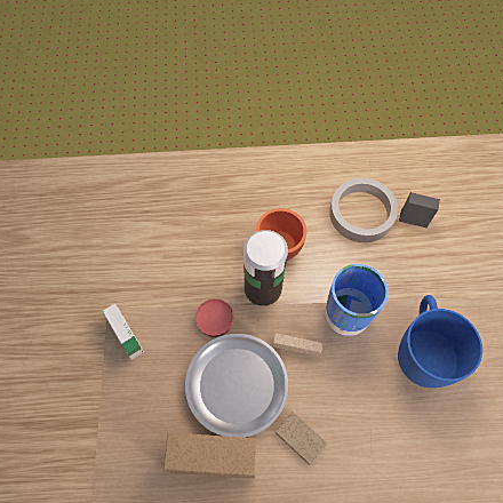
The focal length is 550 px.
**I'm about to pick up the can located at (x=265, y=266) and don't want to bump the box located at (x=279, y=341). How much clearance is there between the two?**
about 4 centimeters

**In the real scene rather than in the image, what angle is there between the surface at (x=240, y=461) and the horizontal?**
about 0°

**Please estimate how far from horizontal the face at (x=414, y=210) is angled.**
about 89°

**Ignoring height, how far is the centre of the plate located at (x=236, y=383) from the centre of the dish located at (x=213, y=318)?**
about 10 centimeters

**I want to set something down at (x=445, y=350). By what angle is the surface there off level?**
about 1°

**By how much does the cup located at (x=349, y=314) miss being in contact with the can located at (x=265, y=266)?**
about 6 centimeters

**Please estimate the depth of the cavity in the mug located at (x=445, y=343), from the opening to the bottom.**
about 7 centimeters

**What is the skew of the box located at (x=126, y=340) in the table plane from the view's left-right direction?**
about 56°

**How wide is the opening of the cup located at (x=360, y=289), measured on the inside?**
about 6 centimeters

